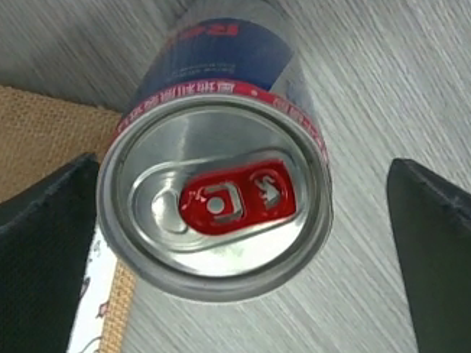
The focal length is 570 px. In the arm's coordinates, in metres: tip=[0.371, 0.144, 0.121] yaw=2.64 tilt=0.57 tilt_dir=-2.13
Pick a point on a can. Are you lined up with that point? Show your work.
Can: at (213, 188)
Spot straight below the gripper: (248, 168)
Error right in the picture ≈ -0.009 m
Error up in the picture ≈ 0.008 m (measured in the arm's xy plane; from this camera angle, the point appears below the landing spot)
Picture right, in the arm's axes = (cos(yaw), sin(yaw)) = (cos(2.64), sin(2.64)) = (-0.877, 0.481)
Picture up, in the arm's axes = (-sin(yaw), cos(yaw)) = (-0.481, -0.877)
Move = error right × picture right + error up × picture up = -0.009 × (-0.877, 0.481) + 0.008 × (-0.481, -0.877) = (0.004, -0.011) m
New position = tip + move = (0.371, 0.144) + (0.004, -0.011) = (0.375, 0.133) m
Length of the move = √(0.004² + (-0.011)²) = 0.012 m
Lined up (within 0.02 m)? 0.012 < 0.02, so yes
